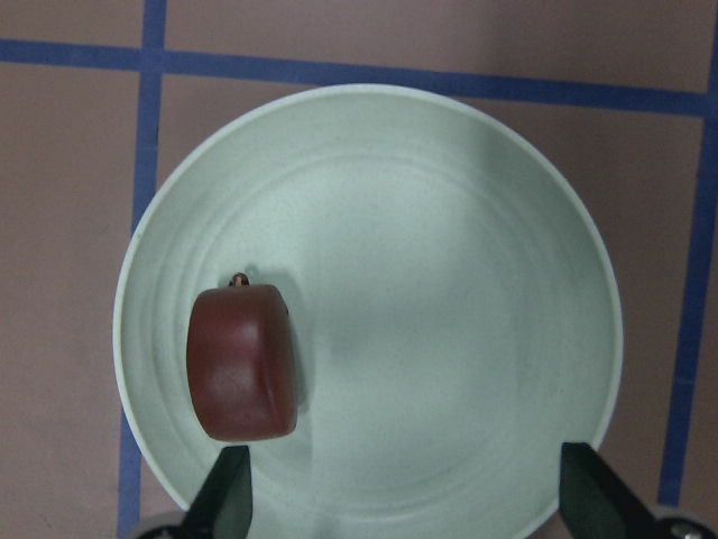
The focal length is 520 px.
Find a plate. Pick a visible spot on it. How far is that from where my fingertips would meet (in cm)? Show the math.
Where the fingertips would meet: at (402, 457), depth ≈ 16.0 cm
Plate: at (434, 258), depth ≈ 22.0 cm
Ahead = object depth − fingertip depth = 22.0 − 16.0 = 6.0 cm
Right of the fingertips ≈ 1.8 cm
Down from the fingertips ≈ -6.3 cm
Distance = √(ahead² + right² + down²) = √(6.0² + 1.8² + (-6.3)²) = 8.9 cm
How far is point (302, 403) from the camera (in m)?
0.226
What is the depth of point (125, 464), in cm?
23.5
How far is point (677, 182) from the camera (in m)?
0.218
